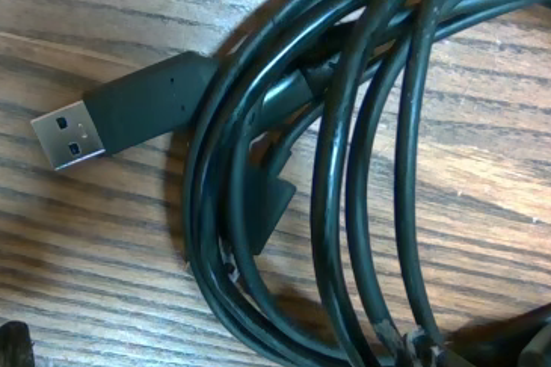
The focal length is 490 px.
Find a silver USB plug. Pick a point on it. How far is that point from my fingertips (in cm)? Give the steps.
Where the fingertips would meet: pixel (214, 353), depth ≈ 9.5 cm
Silver USB plug: pixel (65, 130), depth ≈ 10.4 cm
Forward = object depth - fingertip depth = 10.4 - 9.5 = 0.9 cm
Right of the fingertips ≈ -3.2 cm
Down from the fingertips ≈ -4.4 cm
Straight-line distance = √(forward² + right² + down²) = √(0.9² + (-3.2)² + (-4.4)²) = 5.5 cm
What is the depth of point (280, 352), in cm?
11.8
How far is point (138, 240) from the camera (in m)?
0.116
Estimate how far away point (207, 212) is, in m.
0.106
